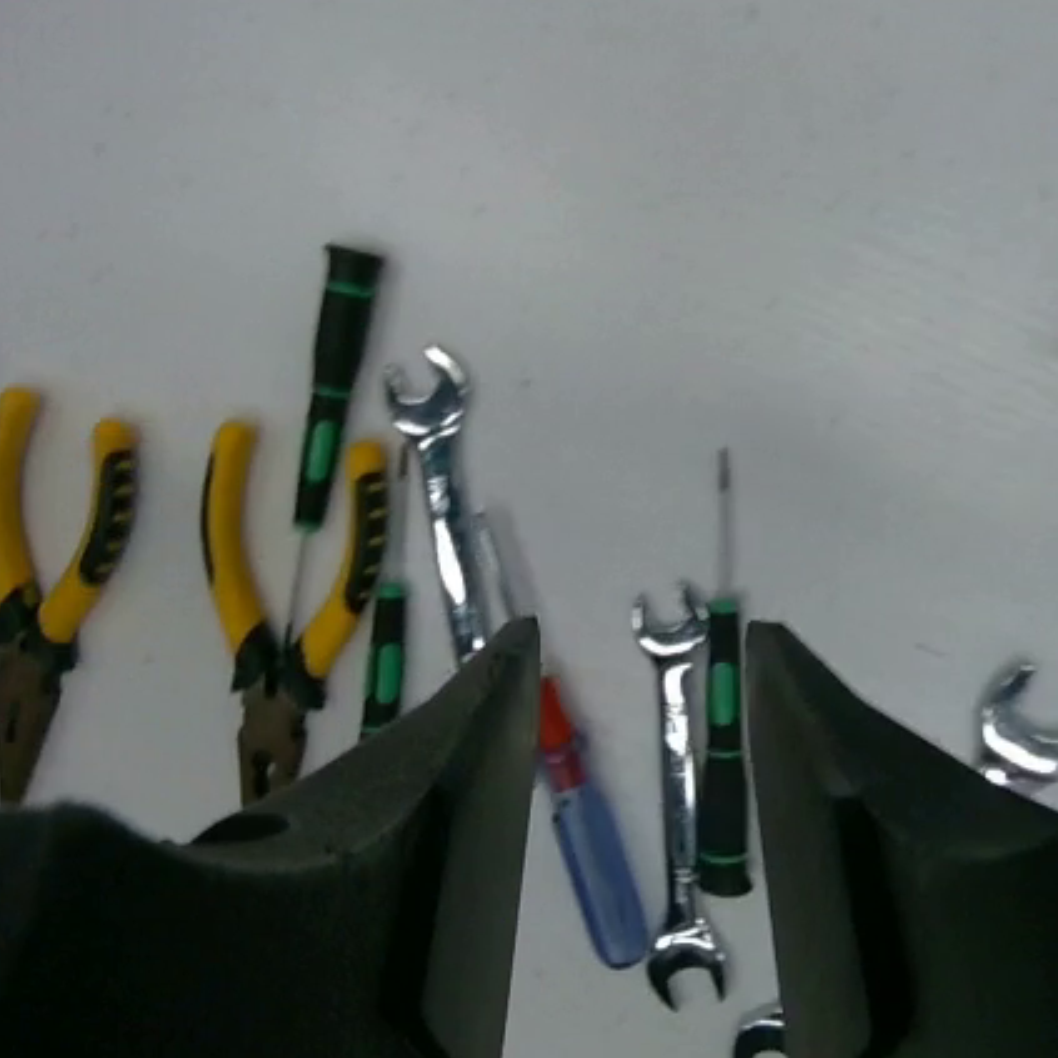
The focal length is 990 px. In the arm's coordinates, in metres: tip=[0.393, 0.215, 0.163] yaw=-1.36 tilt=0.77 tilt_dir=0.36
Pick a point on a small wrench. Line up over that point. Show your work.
Small wrench: at (674, 759)
Going straight down, the gripper lands at: (723, 516)
Offset right in the picture ≈ -0.017 m
Offset up in the picture ≈ -0.082 m
Picture right, in the arm's axes = (cos(yaw), sin(yaw)) = (cos(-1.36), sin(-1.36)) = (0.209, -0.978)
Picture up, in the arm's axes = (-sin(yaw), cos(yaw)) = (0.978, 0.209)
Move = offset right * picture right + offset up * picture up = -0.017 * (0.209, -0.978) + (-0.082) * (0.978, 0.209) = (-0.084, -0.001) m
Goal = tip + move = (0.393, 0.215) + (-0.084, -0.001) = (0.309, 0.214) m
Distance to move = sqrt((-0.084)^2 + (-0.001)^2) = 0.084 m
Lined up before the move (within 0.02 m)? 0.084 >= 0.02, so no
